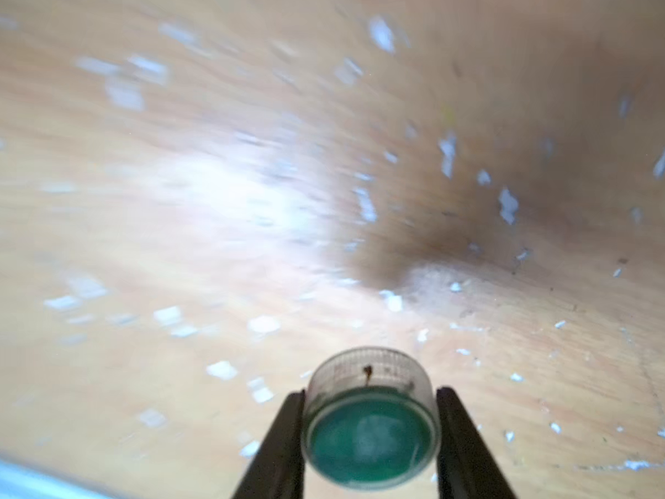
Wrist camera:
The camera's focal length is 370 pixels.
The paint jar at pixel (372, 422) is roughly three centimetres across.
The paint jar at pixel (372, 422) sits eight centimetres from the camera.
